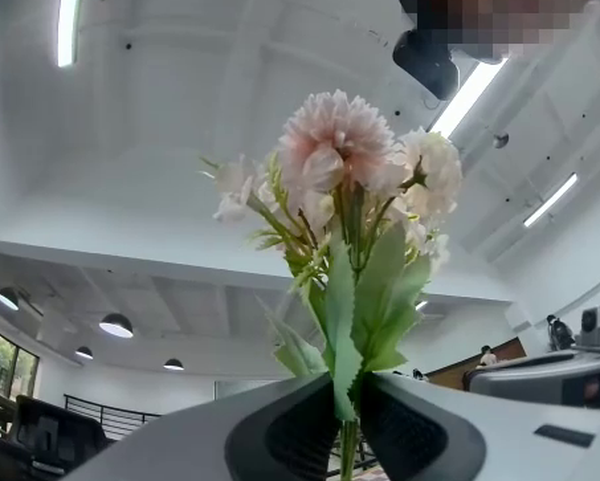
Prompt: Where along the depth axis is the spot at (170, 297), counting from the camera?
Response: around 4.301 meters

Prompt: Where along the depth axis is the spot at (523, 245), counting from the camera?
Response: around 2.657 meters

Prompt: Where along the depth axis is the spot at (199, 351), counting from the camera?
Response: around 5.622 meters

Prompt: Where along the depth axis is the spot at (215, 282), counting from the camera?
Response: around 1.601 meters

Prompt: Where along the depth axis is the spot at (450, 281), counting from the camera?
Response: around 2.315 meters

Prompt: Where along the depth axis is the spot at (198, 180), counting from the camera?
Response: around 2.211 meters

